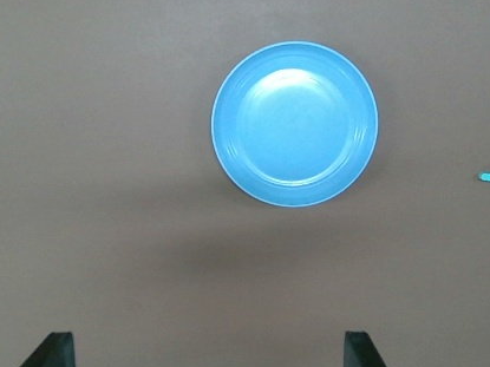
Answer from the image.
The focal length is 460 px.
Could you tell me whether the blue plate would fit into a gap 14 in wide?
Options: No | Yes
Yes
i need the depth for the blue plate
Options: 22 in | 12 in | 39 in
22 in
